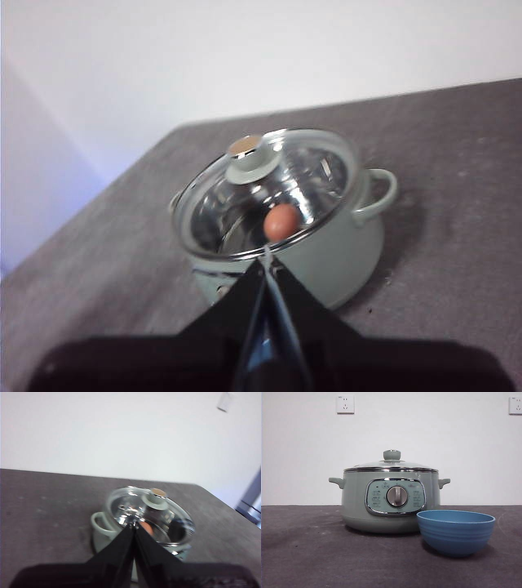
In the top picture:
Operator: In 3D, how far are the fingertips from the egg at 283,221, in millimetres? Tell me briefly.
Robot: Distance from the fingertips to the egg at 283,221: 326 millimetres.
